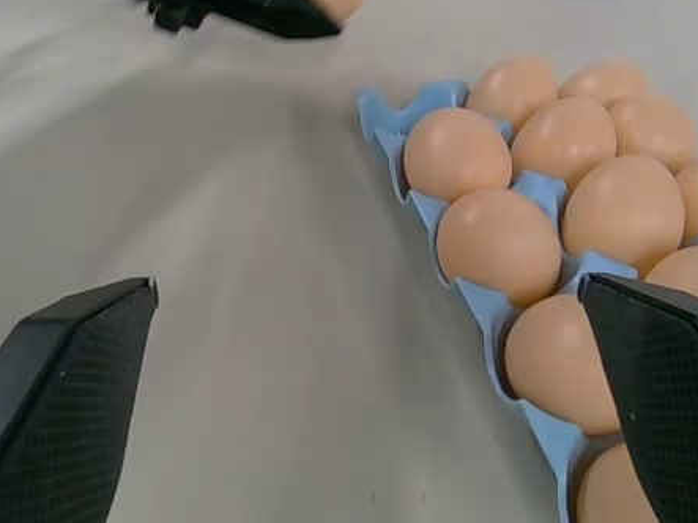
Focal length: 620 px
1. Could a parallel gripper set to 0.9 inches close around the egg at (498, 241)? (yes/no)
no
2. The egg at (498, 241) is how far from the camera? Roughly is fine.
roughly 8 inches
